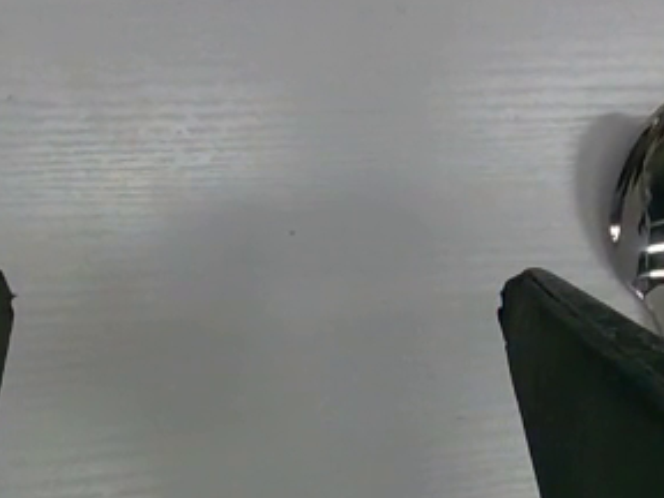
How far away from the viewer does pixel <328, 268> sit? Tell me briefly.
Maybe 26.6 cm.
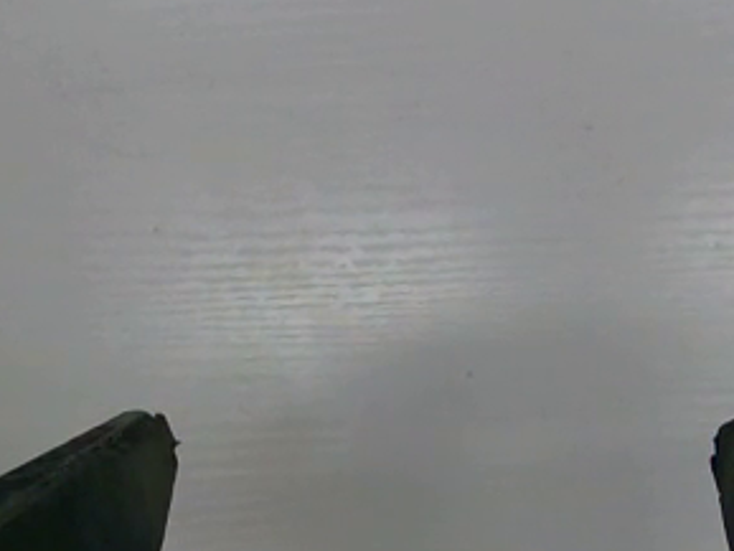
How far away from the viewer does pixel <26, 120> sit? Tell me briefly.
Maybe 27.0 cm.
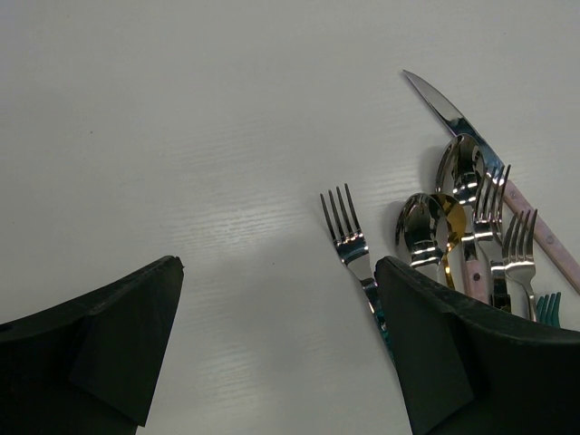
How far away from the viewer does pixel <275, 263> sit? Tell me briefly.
Maybe 27.0 cm.
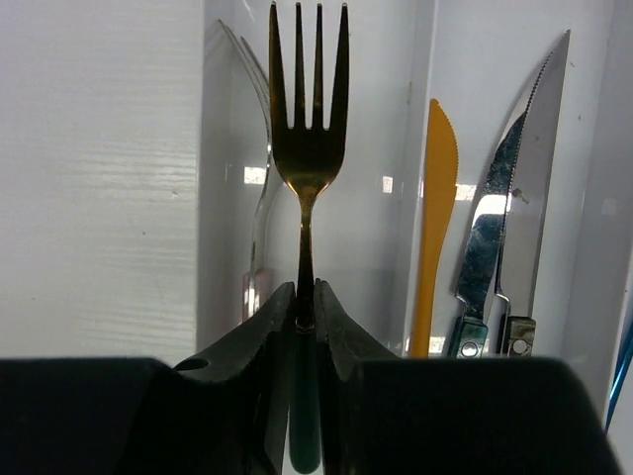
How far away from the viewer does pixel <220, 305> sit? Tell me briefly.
Maybe 18.1 cm.
